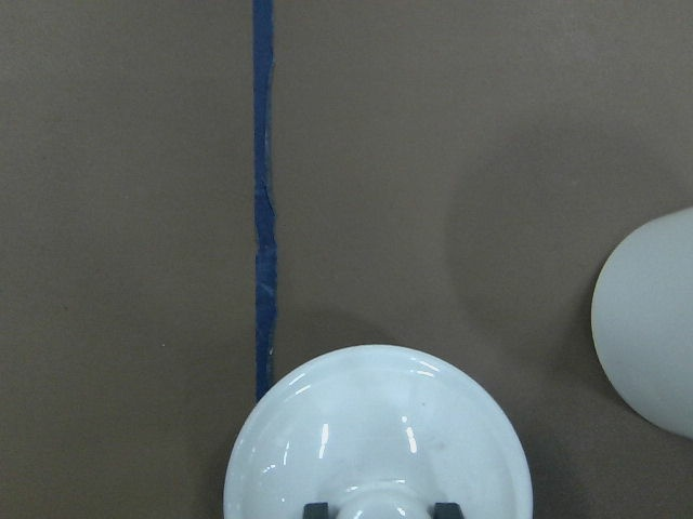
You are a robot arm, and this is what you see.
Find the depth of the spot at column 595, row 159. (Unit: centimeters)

Close to 23.4 cm.

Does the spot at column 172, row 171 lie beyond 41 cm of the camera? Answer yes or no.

no

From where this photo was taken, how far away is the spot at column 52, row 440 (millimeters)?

The camera is 216 mm from the spot at column 52, row 440.

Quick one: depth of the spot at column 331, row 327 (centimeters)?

22.3 cm from the camera.

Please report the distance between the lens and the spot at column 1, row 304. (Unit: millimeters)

Roughly 222 mm.

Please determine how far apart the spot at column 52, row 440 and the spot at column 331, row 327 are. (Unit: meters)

0.130 m

